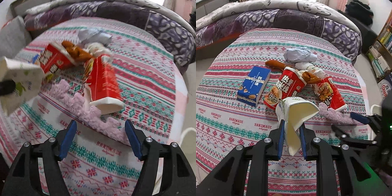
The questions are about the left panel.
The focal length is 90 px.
Operator: Based on this photo, what's the distance between the fuzzy lilac strip at (84, 116) and the surface at (107, 86)? Reply in plain English.
Robot: The 3D distance between the fuzzy lilac strip at (84, 116) and the surface at (107, 86) comes to 50 mm.
Operator: Based on this photo, what's the distance between the surface at (149, 95) and the surface at (170, 88)? Reply in plain English.
Robot: The 3D distance between the surface at (149, 95) and the surface at (170, 88) comes to 66 mm.
Operator: Based on this photo, what's the distance between the surface at (112, 170) and the surface at (30, 130)? Reply in plain English.
Robot: The 3D distance between the surface at (112, 170) and the surface at (30, 130) comes to 168 mm.
